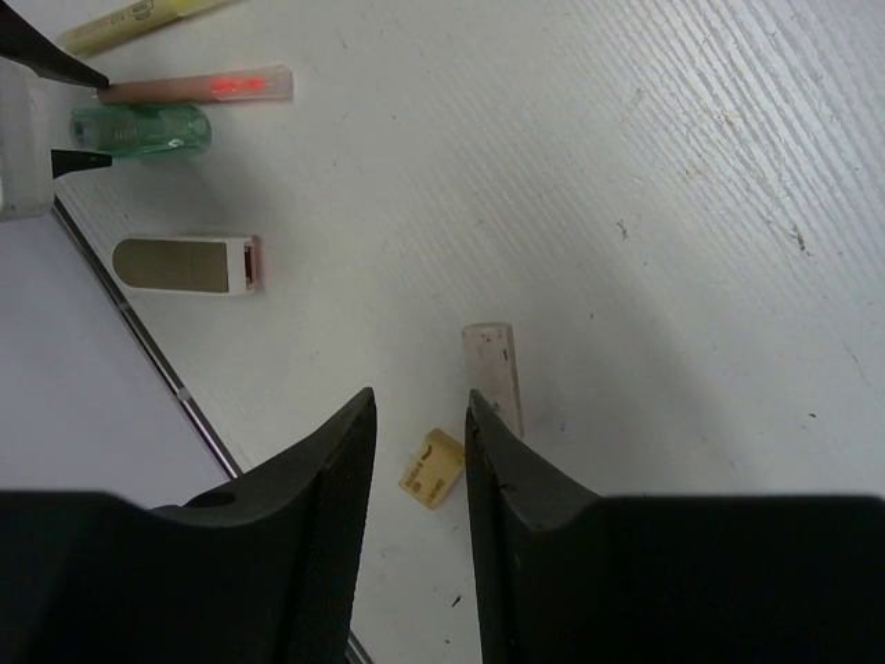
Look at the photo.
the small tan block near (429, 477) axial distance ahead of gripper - 3.1 cm
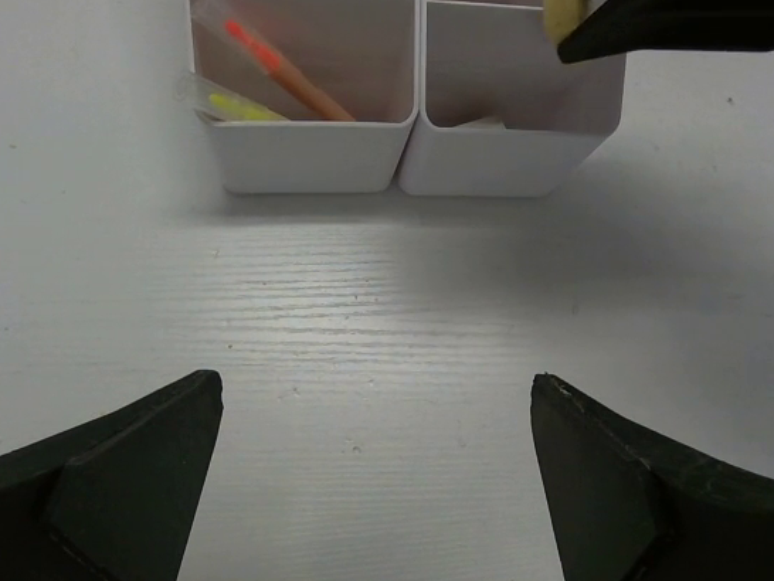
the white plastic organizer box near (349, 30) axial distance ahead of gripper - 17.4 cm
